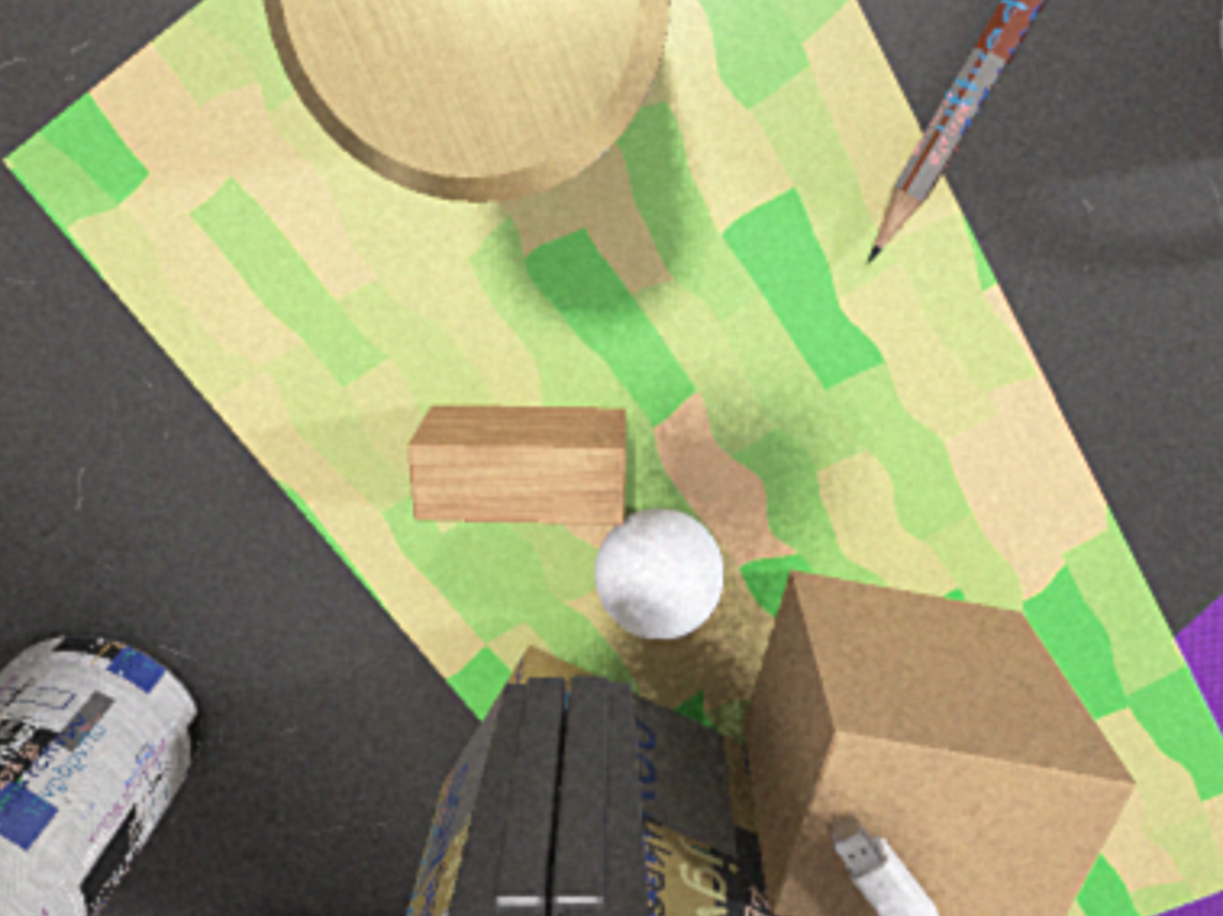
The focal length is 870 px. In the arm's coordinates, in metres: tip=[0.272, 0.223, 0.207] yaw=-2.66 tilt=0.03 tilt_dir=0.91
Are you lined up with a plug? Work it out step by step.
Plug: pixel (889, 885)
Going straight down, the gripper lands at: (608, 375)
Offset right in the picture ≈ 0.074 m
Offset up in the picture ≈ -0.110 m
Picture right, in the arm's axes = (cos(yaw), sin(yaw)) = (cos(-2.66), sin(-2.66)) = (-0.886, -0.463)
Picture up, in the arm's axes = (-sin(yaw), cos(yaw)) = (0.463, -0.886)
Move = offset right * picture right + offset up * picture up = 0.074 * (-0.886, -0.463) + (-0.110) * (0.463, -0.886) = (-0.116, 0.063) m
New position = tip + move = (0.272, 0.223) + (-0.116, 0.063) = (0.156, 0.286) m
Distance to move = sqrt((-0.116)^2 + 0.063^2) = 0.132 m
Lined up (within 0.02 m)? 0.132 >= 0.02, so no
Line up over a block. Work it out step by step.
Block: pixel (521, 466)
Going straight down, the gripper lands at: (608, 375)
Offset right in the picture ≈ -0.024 m
Offset up in the picture ≈ -0.015 m
Picture right, in the arm's axes = (cos(yaw), sin(yaw)) = (cos(-2.66), sin(-2.66)) = (-0.886, -0.463)
Picture up, in the arm's axes = (-sin(yaw), cos(yaw)) = (0.463, -0.886)
Move = offset right * picture right + offset up * picture up = -0.024 * (-0.886, -0.463) + (-0.015) * (0.463, -0.886) = (0.014, 0.024) m
New position = tip + move = (0.272, 0.223) + (0.014, 0.024) = (0.286, 0.247) m
Distance to move = sqrt(0.014^2 + 0.024^2) = 0.028 m
Lined up before the move (within 0.02 m)? 0.028 >= 0.02, so no
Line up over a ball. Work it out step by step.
Ball: pixel (659, 572)
Going straight down, the gripper lands at: (608, 375)
Offset right in the picture ≈ 0.015 m
Offset up in the picture ≈ -0.047 m
Picture right, in the arm's axes = (cos(yaw), sin(yaw)) = (cos(-2.66), sin(-2.66)) = (-0.886, -0.463)
Picture up, in the arm's axes = (-sin(yaw), cos(yaw)) = (0.463, -0.886)
Move = offset right * picture right + offset up * picture up = 0.015 * (-0.886, -0.463) + (-0.047) * (0.463, -0.886) = (-0.035, 0.035) m
New position = tip + move = (0.272, 0.223) + (-0.035, 0.035) = (0.237, 0.258) m
Distance to move = sqrt((-0.035)^2 + 0.035^2) = 0.049 m
Lined up before the move (within 0.02 m)? 0.049 >= 0.02, so no
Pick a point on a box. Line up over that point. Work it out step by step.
Box: pixel (927, 762)
Going straight down, the gripper lands at: (608, 375)
Offset right in the picture ≈ 0.083 m
Offset up in the picture ≈ -0.078 m
Picture right, in the arm's axes = (cos(yaw), sin(yaw)) = (cos(-2.66), sin(-2.66)) = (-0.886, -0.463)
Picture up, in the arm's axes = (-sin(yaw), cos(yaw)) = (0.463, -0.886)
Move = offset right * picture right + offset up * picture up = 0.083 * (-0.886, -0.463) + (-0.078) * (0.463, -0.886) = (-0.110, 0.031) m
New position = tip + move = (0.272, 0.223) + (-0.110, 0.031) = (0.162, 0.254) m
Distance to move = sqrt((-0.110)^2 + 0.031^2) = 0.114 m
Lined up before the move (within 0.02 m)? 0.114 >= 0.02, so no
